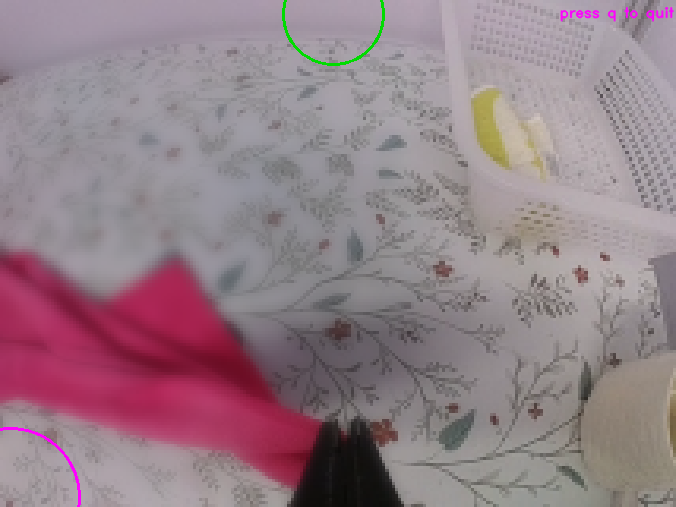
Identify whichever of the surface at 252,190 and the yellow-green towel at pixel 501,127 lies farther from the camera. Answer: the surface at 252,190
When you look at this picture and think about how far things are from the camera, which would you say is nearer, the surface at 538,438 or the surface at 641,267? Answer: the surface at 538,438
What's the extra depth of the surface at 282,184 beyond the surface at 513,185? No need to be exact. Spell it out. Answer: thirteen centimetres
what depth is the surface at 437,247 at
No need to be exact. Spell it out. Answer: twenty-seven centimetres
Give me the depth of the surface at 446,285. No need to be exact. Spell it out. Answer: twenty-six centimetres
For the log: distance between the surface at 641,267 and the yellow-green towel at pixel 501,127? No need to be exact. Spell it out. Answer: twenty centimetres
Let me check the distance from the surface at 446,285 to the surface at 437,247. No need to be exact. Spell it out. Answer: three centimetres
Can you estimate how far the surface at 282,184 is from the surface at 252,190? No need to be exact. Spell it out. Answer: three centimetres
